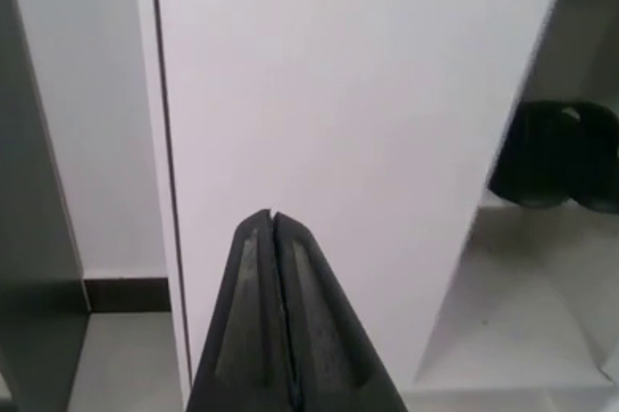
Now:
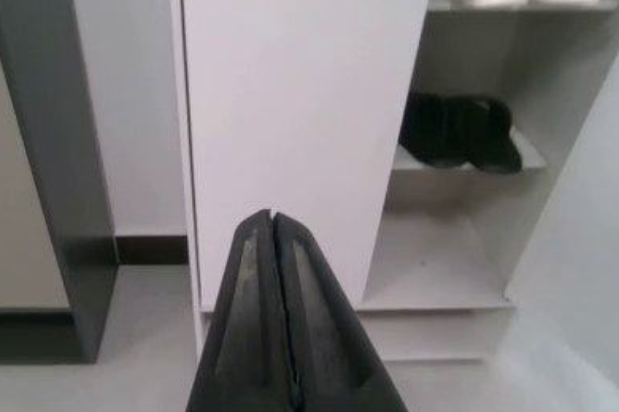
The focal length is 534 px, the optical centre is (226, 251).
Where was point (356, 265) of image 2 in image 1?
[407, 340]
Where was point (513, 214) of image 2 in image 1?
[614, 262]
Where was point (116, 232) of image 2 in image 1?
[85, 274]
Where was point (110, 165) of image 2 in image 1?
[72, 193]
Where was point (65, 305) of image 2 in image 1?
[4, 394]
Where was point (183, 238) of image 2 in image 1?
[164, 280]
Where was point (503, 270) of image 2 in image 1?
[597, 334]
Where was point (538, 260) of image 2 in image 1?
out of view
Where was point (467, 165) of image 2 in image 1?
[569, 202]
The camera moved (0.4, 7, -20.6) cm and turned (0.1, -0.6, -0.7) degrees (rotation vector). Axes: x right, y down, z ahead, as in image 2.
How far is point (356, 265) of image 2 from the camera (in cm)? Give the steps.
Same point in image 1: (407, 340)
Lens distortion: small
Corrected for the turn = (407, 340) rotated by (-0.1, 0.6, 0.7) degrees = (412, 344)
Disparity in y = 344 - 265 = 79 px
Pixels from centre = 344 - 251 = 93 px
Depth = (focal length * move down - pixels from centre * move ahead) / disparity = (534 * 7 - 93 * (-20.6)) / 79 = (3738 - (-1915.8)) / 79 = 5653.8 / 79 = 71.6 cm
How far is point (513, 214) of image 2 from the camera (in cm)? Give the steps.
Same point in image 1: (614, 262)
Lens distortion: small
Corrected for the turn = (614, 262) rotated by (-0.1, 0.6, 0.7) degrees = (622, 268)
Disparity in x = 622 - 513 = 109 px
Pixels from centre = 622 - 226 = 396 px
Depth = (focal length * move right - pixels from centre * move ahead) / disparity = (534 * 0.4 - 396 * (-20.6)) / 109 = (213.6 - (-8157.6)) / 109 = 8371.2 / 109 = 76.8 cm
